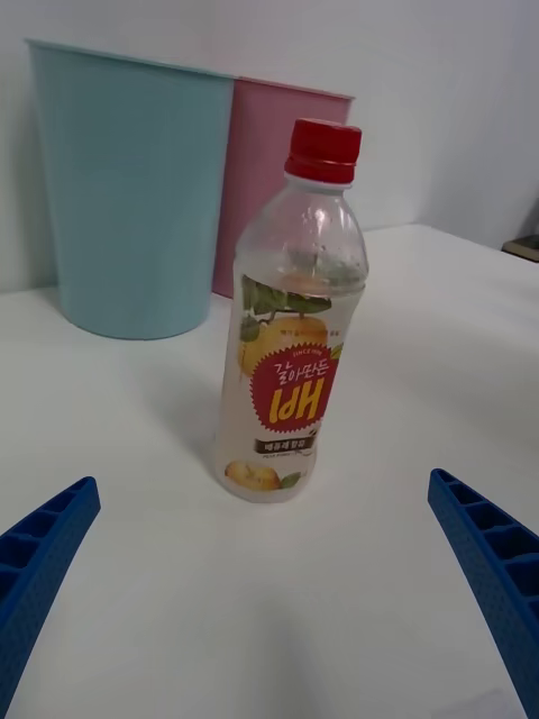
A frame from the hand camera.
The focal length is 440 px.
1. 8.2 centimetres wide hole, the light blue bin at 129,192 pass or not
nope
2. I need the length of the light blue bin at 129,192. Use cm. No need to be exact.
Roughly 22 centimetres.
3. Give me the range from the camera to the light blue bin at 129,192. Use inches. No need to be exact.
Around 14 inches.
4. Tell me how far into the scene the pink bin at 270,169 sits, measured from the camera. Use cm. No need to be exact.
Depth: 44 centimetres.
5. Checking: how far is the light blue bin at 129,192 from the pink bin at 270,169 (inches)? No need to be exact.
Close to 6 inches.
